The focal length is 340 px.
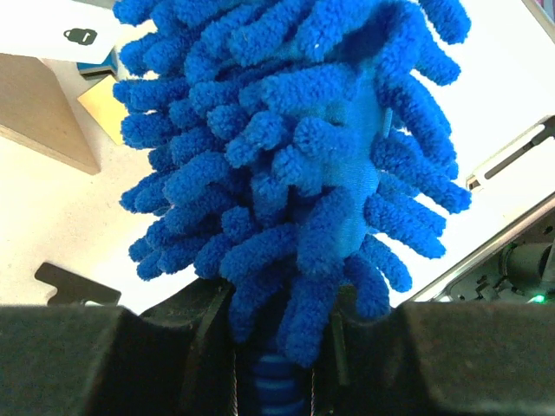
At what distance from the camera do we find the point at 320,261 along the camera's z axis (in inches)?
3.04

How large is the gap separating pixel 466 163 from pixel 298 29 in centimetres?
44.9

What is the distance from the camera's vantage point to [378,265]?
92 millimetres

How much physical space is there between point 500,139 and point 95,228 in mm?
535

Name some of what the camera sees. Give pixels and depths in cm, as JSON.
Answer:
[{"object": "duster", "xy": [295, 173], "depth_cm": 7.5}]

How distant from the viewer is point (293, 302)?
82 mm

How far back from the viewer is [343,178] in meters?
0.082

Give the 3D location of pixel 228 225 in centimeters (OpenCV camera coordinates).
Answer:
(-1.3, 0.5, 8.8)

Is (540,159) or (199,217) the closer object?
(199,217)

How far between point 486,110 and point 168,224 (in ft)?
1.634

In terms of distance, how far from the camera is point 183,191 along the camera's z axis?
0.083 m

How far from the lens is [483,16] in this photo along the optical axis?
46.8 centimetres

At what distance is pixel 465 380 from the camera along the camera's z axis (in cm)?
3.0

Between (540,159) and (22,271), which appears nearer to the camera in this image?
(22,271)

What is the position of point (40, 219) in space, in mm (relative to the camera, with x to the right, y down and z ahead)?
(-290, 15, 412)

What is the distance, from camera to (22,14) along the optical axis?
0.134 m

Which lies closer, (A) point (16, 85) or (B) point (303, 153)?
(B) point (303, 153)
